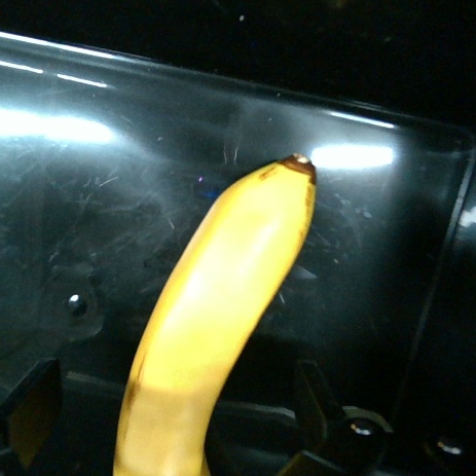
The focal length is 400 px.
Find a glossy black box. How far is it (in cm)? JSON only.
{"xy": [25, 241], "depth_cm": 17.6}
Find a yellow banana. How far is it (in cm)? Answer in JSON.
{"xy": [220, 310], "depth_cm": 13.3}
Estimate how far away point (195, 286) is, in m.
0.134
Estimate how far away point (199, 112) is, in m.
0.164
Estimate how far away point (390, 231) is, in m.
0.164
